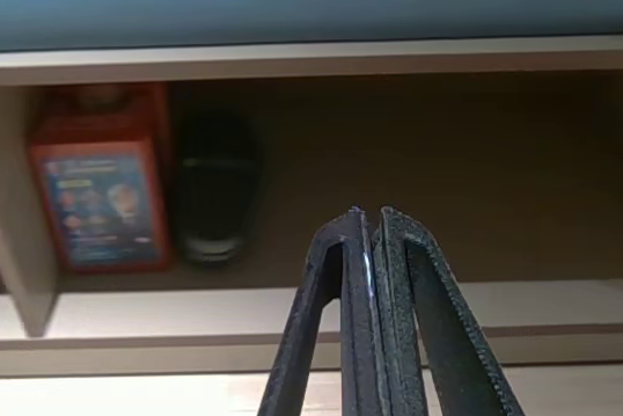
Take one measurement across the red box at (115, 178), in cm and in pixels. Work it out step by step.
Actual span ≈ 14.0 cm
Opposite edges: (37, 180), (161, 177)
Apparent span = √((161 − 37)² + (180 − 177)²) = 124 px
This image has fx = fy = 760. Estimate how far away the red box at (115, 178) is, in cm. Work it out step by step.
Depth = focal length × actual span / apparent span = 760 × 14.0 / 124 = 85.8 cm
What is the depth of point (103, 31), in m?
0.630
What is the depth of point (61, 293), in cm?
92.5
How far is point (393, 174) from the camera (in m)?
1.077
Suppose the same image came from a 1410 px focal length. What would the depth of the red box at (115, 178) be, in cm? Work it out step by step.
Depth = focal length × actual span / apparent span = 1410 × 14.0 / 124 = 159.2 cm
